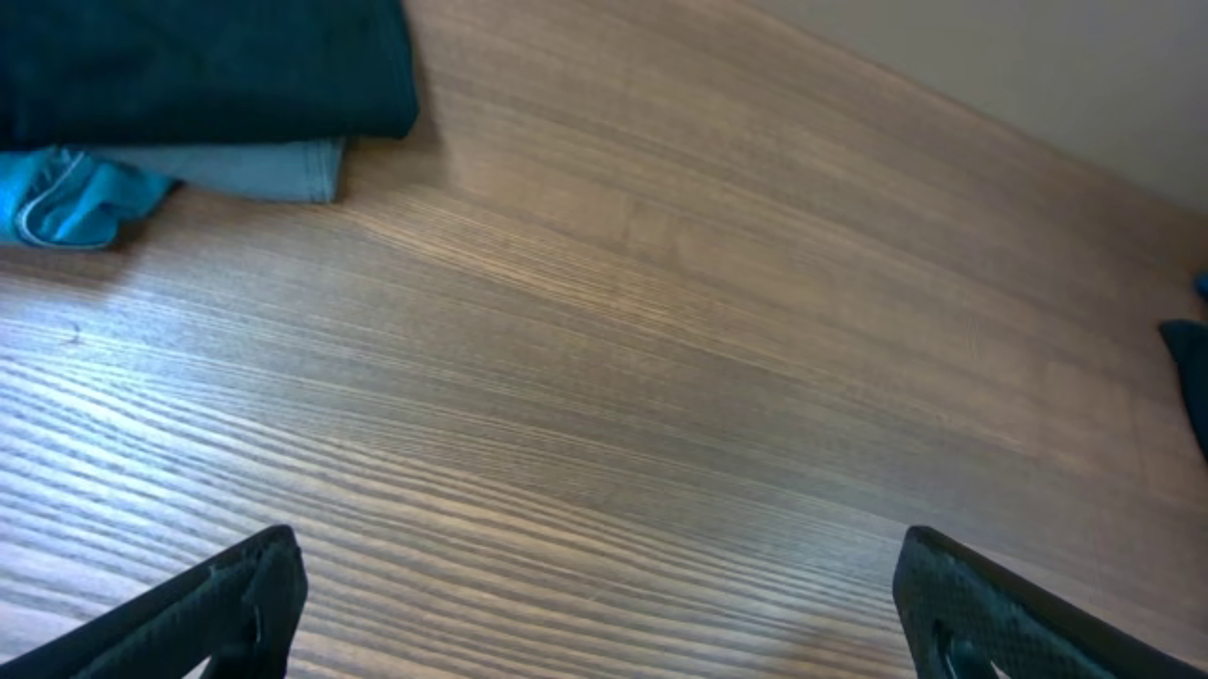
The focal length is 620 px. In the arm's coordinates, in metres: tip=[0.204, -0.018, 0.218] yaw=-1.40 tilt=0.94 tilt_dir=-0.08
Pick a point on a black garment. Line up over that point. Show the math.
Black garment: at (133, 72)
Spot straight below the gripper: (445, 606)
Gap right in the picture ≈ -0.166 m
Gap up in the picture ≈ 0.205 m
Picture right, in the arm's axes = (cos(yaw), sin(yaw)) = (cos(-1.40), sin(-1.40)) = (0.170, -0.985)
Picture up, in the arm's axes = (-sin(yaw), cos(yaw)) = (0.985, 0.170)
Move = gap right × picture right + gap up × picture up = -0.166 × (0.170, -0.985) + 0.205 × (0.985, 0.170) = (0.174, 0.198) m
Target = tip + move = (0.204, -0.018) + (0.174, 0.198) = (0.378, 0.180) m
Length of the move = √(0.174² + 0.198²) = 0.264 m
Lined up already (within 0.02 m)? 0.264 ≥ 0.02, so no
